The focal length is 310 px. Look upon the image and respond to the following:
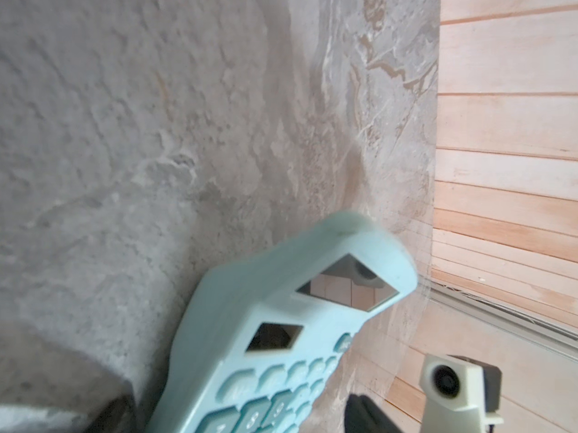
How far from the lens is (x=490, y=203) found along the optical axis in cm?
42.9

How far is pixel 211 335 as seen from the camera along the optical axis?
3.43 inches

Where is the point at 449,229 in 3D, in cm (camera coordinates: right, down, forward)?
(24.4, 2.1, 52.6)

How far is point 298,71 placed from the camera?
11.1 cm

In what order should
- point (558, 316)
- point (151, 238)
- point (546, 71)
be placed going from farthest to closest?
point (558, 316)
point (546, 71)
point (151, 238)

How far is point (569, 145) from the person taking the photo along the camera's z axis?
31.4 centimetres

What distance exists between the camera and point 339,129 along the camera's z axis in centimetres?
14.8

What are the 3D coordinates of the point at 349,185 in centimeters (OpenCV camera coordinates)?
(3.1, -1.5, 17.7)

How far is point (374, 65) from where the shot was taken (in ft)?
0.52

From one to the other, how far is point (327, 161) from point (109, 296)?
108mm

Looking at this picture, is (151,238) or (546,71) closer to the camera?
(151,238)

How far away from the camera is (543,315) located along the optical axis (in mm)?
649

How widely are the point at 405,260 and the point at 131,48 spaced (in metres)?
0.10

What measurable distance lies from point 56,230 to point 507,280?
688 mm

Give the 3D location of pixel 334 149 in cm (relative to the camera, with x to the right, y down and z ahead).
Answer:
(2.0, -2.9, 15.0)

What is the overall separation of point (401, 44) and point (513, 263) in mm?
485

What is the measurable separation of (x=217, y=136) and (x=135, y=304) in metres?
0.05

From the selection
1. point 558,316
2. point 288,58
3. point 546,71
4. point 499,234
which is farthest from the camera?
point 558,316

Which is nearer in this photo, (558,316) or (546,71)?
(546,71)

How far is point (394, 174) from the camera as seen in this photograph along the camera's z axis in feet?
0.77

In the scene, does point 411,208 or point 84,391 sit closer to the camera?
point 84,391

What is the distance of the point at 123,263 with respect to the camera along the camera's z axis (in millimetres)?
73

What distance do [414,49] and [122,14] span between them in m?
0.18
